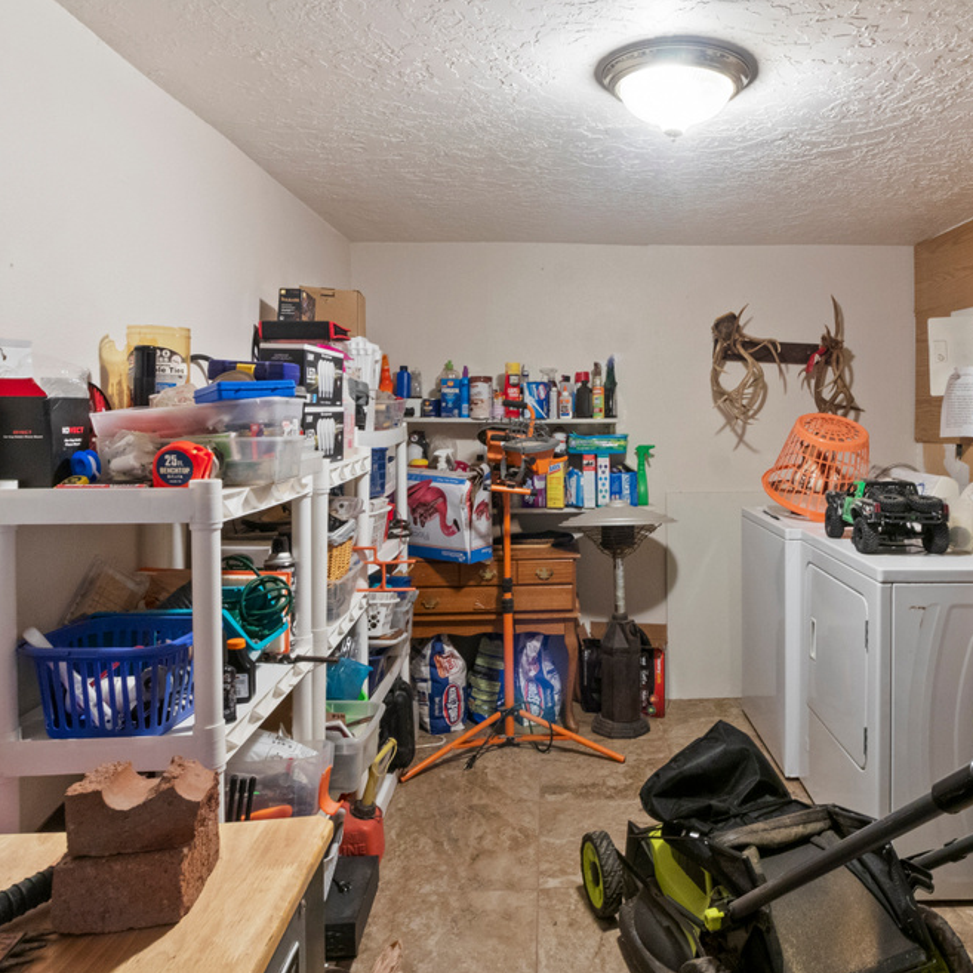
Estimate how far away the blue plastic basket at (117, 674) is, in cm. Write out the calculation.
Edges: (20, 650), (192, 650)
True size ≈ 29.4 cm
Size in the image = 192 - 20 = 172 px
Focal length ≈ 800 px
Depth = focal length * true size / size in the image = 800 * 29.4 / 172 = 136.7 cm
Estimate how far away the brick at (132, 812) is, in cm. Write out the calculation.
Edges: (66, 813), (217, 799)
True size ≈ 16.7 cm
Size in the image = sqrt((217 - 66)^2 + (813 - 799)^2) = 152 px
Depth = focal length * true size / size in the image = 800 * 16.7 / 152 = 87.9 cm
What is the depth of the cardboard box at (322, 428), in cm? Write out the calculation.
Edges: (332, 405), (333, 461)
True size ≈ 15.0 cm
Size in the image = sqrt((333 - 332)^2 + (461 - 405)^2) = 56 px
Depth = focal length * true size / size in the image = 800 * 15.0 / 56 = 214.3 cm
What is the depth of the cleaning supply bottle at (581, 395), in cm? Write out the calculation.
Edges: (583, 372), (583, 418)
True size ≈ 22.1 cm
Size in the image = 418 - 372 = 46 px
Depth = focal length * true size / size in the image = 800 * 22.1 / 46 = 384.3 cm
